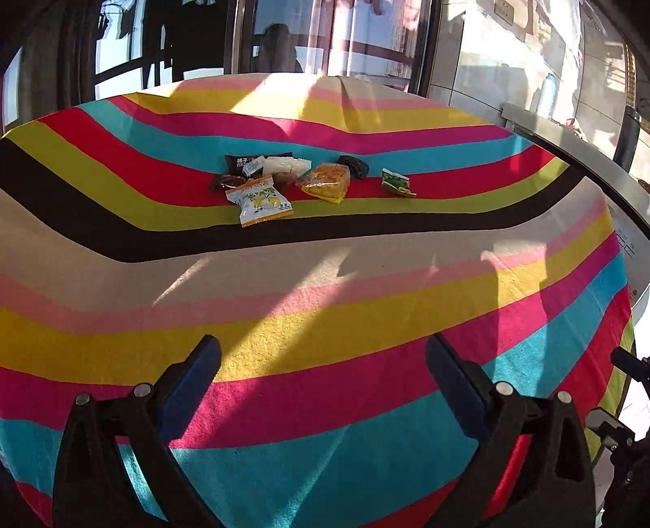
Need depth of the spot at 445,293 from the camera. Reply in plain English.
Answer: Relative to the camera, the spot at 445,293 sits at a depth of 209 mm.
From the camera, how far is the spot at 508,259? Reply in plain English.
Answer: From where the picture was taken, the spot at 508,259 is about 268 mm away.
From this vantage point, how far off is the spot at 483,379? Reply in plain English.
Answer: From where the picture was taken, the spot at 483,379 is about 69 mm away.
Could you work out the distance between the spot at 252,66 and the spot at 445,293? Reply in plain English.
Answer: Taking depth into account, the spot at 252,66 and the spot at 445,293 are 635 mm apart.
camera to the spot at 368,174 distance pls
Reply in plain English.
Answer: From where the picture was taken, the spot at 368,174 is about 391 mm away.
